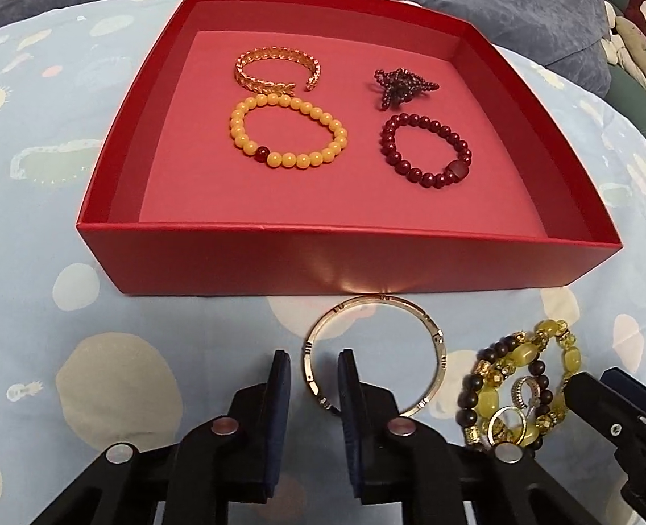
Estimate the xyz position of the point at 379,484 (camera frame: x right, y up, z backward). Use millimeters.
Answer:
(12, -47, -63)

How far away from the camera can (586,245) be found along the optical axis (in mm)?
129

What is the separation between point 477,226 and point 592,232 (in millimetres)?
73

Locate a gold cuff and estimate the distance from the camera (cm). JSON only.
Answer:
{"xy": [277, 67], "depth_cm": 22.2}

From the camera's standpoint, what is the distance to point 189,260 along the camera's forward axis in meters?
0.108

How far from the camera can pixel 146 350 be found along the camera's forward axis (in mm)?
120

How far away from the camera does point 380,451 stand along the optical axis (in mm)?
72

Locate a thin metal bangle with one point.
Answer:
(372,354)

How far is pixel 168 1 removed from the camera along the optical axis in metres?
0.267

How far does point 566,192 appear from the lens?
0.177 meters

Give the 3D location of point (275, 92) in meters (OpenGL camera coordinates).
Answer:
(-0.029, 0.108, -0.202)

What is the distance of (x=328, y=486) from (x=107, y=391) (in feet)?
0.300

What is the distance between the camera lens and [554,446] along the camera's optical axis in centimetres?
13.1

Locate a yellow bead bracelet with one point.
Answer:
[288,130]

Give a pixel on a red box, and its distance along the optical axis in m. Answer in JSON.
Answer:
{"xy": [346, 263], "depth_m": 0.120}

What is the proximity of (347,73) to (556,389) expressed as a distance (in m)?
0.248

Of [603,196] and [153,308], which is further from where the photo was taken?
[603,196]

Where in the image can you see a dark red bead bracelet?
(426,150)

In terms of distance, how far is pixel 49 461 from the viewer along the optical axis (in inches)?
3.48

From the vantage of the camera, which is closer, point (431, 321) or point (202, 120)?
point (431, 321)

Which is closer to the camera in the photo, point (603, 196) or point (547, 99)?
point (603, 196)

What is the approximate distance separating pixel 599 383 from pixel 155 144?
24.8 centimetres
